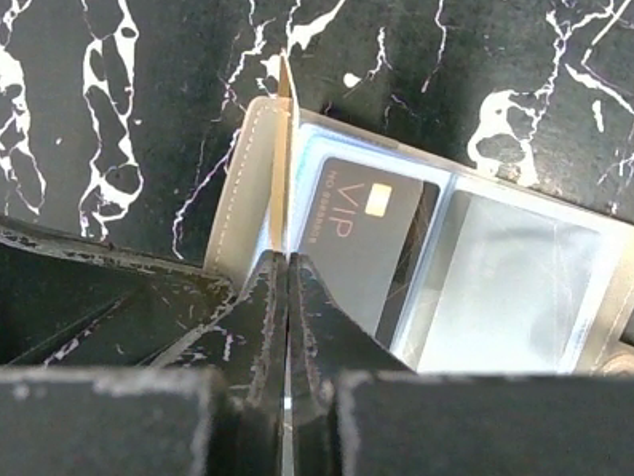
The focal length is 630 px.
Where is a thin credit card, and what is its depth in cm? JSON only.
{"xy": [371, 216], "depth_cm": 22.4}
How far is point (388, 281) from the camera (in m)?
0.231
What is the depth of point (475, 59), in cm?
23.2
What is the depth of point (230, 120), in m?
0.256
